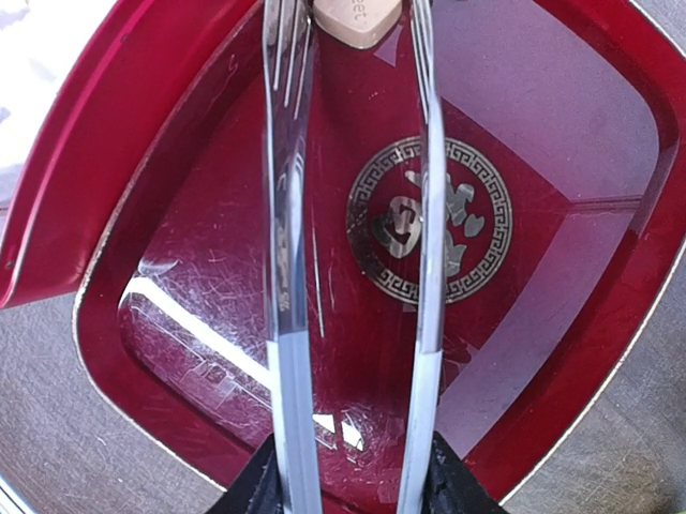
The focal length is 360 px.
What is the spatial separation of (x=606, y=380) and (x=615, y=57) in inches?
5.00

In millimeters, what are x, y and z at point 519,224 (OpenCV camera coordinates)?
(58, -10, 114)

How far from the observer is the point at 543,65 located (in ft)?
0.359

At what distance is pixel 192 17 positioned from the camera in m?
0.078

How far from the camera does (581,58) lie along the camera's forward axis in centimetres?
10.8

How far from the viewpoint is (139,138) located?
0.303ft

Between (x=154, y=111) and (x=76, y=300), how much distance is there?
71mm

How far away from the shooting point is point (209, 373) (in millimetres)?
123

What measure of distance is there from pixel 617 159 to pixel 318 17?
12.3cm

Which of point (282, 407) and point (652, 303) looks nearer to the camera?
point (282, 407)

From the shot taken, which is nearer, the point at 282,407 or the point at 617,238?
the point at 282,407

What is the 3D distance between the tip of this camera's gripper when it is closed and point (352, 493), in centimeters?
5.3

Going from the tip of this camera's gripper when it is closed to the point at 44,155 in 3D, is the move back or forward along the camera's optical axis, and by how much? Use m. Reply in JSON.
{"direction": "back", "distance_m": 0.027}

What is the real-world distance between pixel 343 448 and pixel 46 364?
148mm

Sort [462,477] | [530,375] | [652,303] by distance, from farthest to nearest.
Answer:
[530,375], [652,303], [462,477]

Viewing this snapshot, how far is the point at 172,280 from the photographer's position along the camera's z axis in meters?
0.121

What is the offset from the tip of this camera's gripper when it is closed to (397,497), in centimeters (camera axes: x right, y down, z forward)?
(1.8, 4.4, 3.2)

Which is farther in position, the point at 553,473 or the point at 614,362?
the point at 553,473

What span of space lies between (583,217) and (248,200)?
0.119 meters

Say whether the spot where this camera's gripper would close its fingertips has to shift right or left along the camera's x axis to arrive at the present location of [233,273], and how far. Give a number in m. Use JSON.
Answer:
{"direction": "left", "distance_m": 0.041}

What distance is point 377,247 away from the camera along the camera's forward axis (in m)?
0.117

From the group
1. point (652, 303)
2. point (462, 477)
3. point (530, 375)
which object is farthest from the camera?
point (530, 375)

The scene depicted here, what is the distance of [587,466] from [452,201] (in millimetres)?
137

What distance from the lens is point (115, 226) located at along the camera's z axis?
10.2 centimetres

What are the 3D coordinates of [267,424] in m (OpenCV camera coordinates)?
(-0.030, 0.063, 0.123)

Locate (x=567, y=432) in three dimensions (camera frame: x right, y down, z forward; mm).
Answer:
(75, 61, 99)

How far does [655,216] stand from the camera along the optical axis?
0.108 metres
